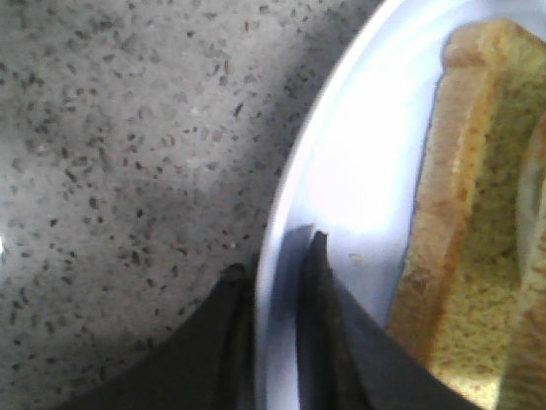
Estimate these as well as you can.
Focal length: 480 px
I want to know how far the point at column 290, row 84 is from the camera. 129 millimetres, roughly.
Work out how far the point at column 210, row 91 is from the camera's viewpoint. It's 121 millimetres away.
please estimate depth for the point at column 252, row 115 Somewhere near 125 millimetres.
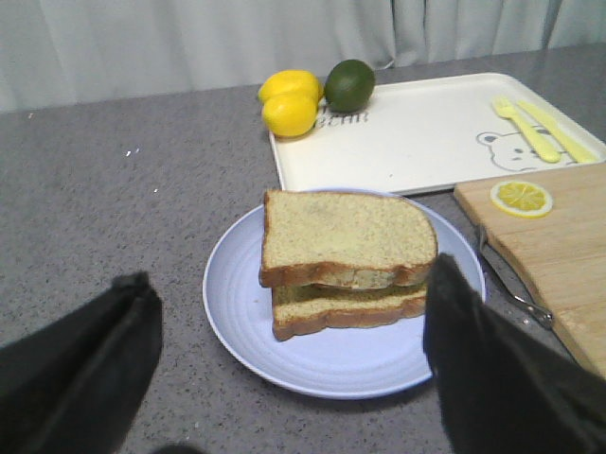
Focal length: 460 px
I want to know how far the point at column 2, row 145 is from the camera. 646 millimetres, roughly.
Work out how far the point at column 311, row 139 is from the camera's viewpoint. It's 609 millimetres away.
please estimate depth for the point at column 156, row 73 Somewhere near 732 millimetres.
